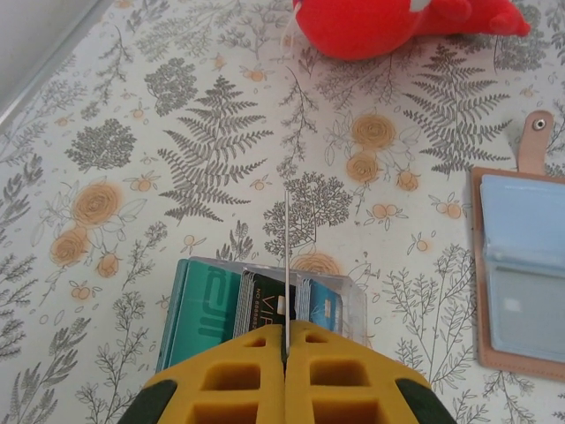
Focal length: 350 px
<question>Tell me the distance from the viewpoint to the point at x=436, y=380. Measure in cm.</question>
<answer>23.4cm</answer>
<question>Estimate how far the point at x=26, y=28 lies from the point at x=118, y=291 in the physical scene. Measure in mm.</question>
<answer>325mm</answer>
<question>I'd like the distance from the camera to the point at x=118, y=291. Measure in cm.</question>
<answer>26.4cm</answer>
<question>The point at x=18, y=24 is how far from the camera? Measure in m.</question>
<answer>0.368m</answer>
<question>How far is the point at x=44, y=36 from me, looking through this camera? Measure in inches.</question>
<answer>15.7in</answer>
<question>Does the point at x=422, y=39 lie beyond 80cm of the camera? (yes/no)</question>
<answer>No</answer>
